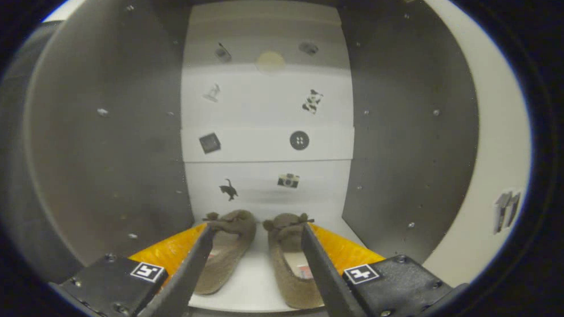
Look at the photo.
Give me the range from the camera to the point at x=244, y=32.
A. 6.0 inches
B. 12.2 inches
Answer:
B. 12.2 inches
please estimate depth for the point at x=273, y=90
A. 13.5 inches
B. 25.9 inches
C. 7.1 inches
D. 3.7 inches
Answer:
A. 13.5 inches
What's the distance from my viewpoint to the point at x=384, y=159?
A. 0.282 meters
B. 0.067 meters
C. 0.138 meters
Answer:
A. 0.282 meters
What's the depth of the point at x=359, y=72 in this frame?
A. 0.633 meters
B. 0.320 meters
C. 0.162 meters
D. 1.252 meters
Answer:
B. 0.320 meters
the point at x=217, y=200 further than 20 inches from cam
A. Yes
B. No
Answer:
B. No
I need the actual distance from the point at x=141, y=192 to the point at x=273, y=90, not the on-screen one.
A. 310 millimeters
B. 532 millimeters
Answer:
A. 310 millimeters
